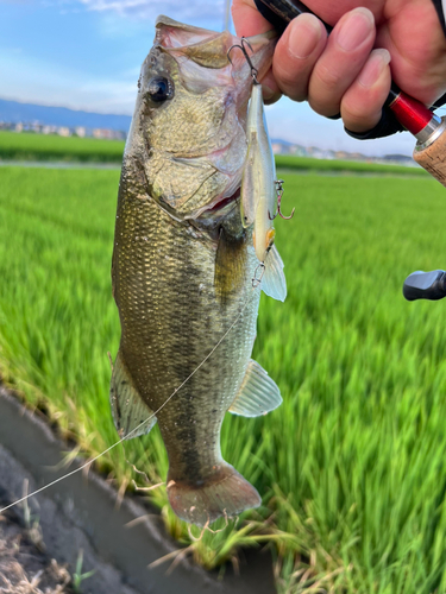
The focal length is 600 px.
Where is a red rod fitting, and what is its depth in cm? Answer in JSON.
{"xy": [410, 113], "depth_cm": 28.5}
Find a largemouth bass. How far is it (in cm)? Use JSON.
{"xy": [189, 266], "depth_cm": 26.3}
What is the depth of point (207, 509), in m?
0.304
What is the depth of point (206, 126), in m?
0.275
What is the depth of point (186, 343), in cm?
27.5
